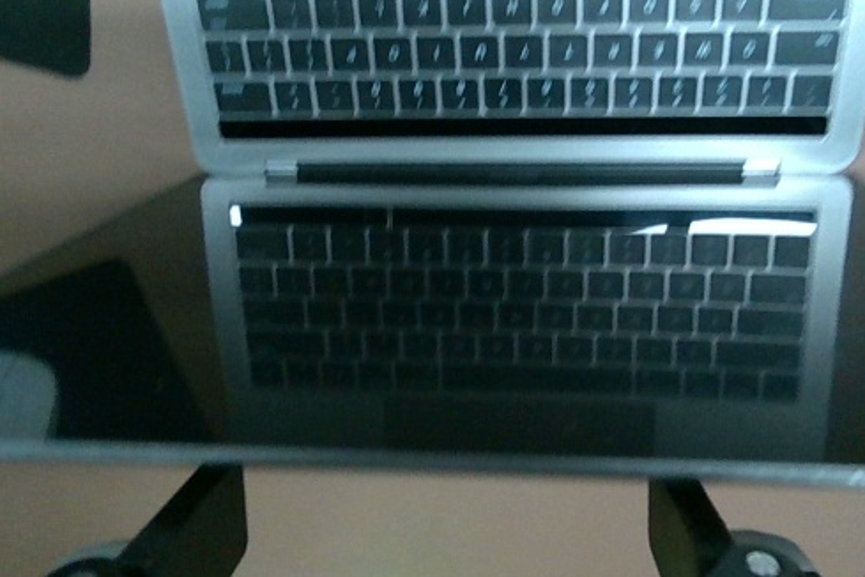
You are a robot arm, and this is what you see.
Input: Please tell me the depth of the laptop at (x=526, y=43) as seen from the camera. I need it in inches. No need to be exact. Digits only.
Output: 11
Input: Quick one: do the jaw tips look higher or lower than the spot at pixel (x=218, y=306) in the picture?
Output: lower
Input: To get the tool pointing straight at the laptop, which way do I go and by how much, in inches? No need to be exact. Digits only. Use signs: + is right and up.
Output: +1, +5
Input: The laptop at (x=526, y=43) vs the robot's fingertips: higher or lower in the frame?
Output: higher
